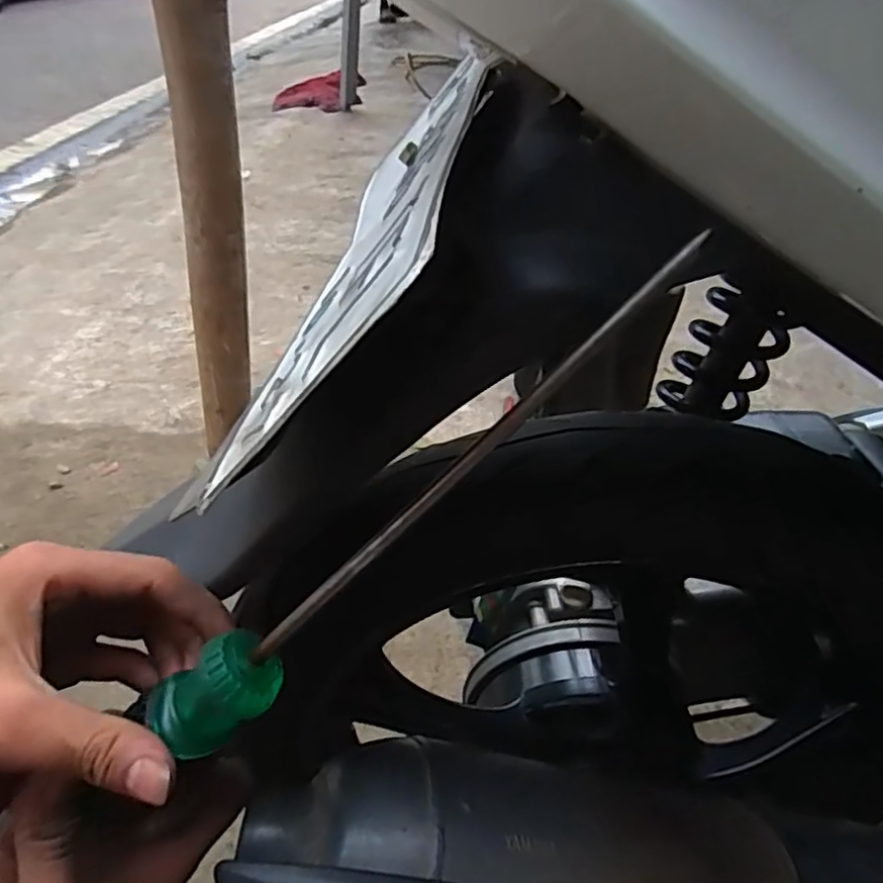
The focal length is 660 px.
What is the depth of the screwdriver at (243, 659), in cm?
20.7
